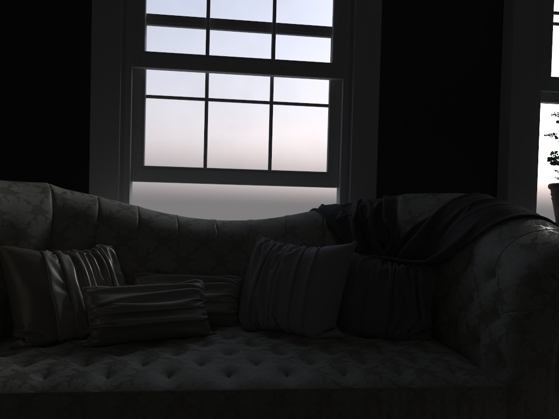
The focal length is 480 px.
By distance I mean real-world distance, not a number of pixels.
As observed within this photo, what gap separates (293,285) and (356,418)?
2.36 ft

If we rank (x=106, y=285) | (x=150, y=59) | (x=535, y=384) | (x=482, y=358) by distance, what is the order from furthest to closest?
1. (x=150, y=59)
2. (x=106, y=285)
3. (x=482, y=358)
4. (x=535, y=384)

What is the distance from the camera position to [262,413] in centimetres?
163

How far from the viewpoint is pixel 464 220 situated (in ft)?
7.36

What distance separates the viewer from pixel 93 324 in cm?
197

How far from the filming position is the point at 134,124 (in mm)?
3105

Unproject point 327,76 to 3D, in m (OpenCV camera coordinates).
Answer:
(0.31, -0.94, 3.19)

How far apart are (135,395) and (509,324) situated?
1349 mm

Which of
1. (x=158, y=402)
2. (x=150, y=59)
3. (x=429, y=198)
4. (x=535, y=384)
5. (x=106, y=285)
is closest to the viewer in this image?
(x=158, y=402)

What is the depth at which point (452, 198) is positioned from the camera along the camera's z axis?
2.43m

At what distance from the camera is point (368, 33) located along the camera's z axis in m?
3.19

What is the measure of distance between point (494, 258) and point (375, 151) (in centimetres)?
140

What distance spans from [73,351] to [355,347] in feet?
3.75

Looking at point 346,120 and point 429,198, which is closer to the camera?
point 429,198

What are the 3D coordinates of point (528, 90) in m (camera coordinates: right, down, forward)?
(1.71, -0.88, 3.33)

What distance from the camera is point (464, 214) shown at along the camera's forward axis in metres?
2.27

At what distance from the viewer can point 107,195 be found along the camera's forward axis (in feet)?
9.90

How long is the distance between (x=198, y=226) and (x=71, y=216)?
64 cm

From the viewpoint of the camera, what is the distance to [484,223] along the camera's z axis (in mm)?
2140

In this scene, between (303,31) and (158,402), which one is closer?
(158,402)

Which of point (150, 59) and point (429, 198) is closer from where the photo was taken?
point (429, 198)

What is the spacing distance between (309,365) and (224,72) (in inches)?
80.4

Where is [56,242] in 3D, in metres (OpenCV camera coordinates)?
(-1.10, 0.12, 2.39)
